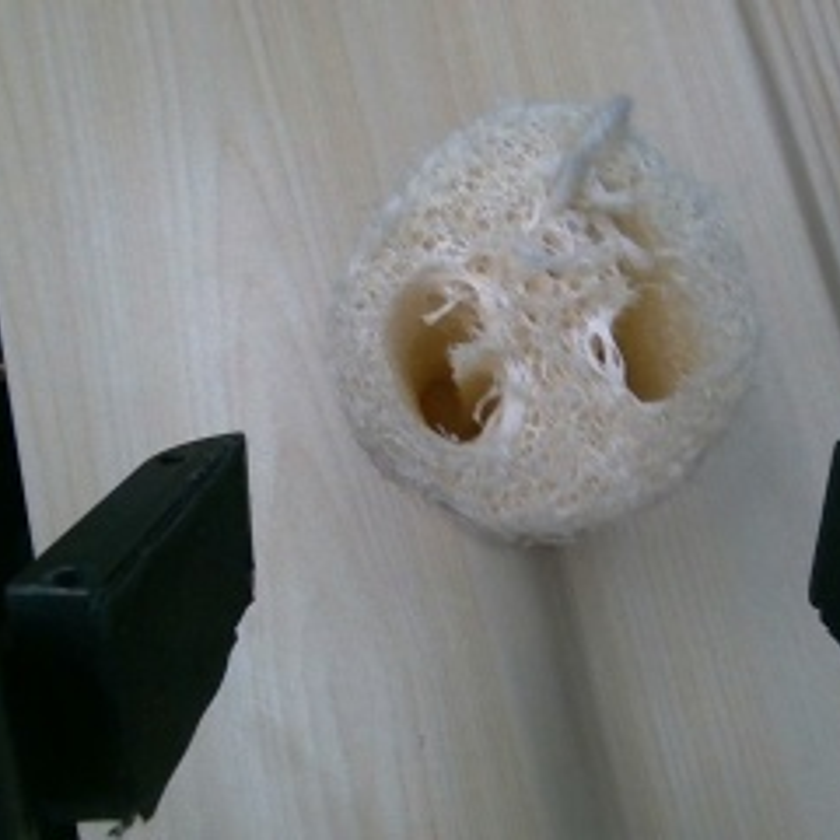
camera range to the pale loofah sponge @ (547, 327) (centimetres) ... 10.7
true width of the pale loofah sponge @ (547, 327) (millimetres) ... 59
